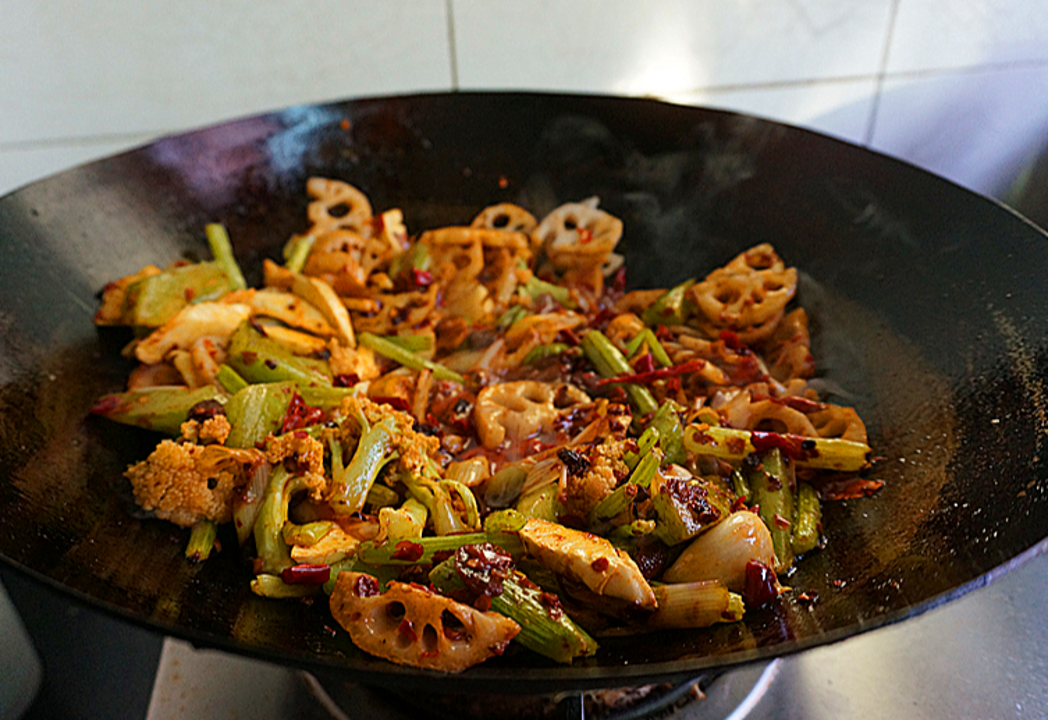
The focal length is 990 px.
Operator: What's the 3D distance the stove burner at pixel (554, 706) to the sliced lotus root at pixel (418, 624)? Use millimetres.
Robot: approximately 91 mm
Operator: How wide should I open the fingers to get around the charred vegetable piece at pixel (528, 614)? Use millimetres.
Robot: approximately 17 mm
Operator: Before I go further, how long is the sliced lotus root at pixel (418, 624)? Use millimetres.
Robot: approximately 52 mm
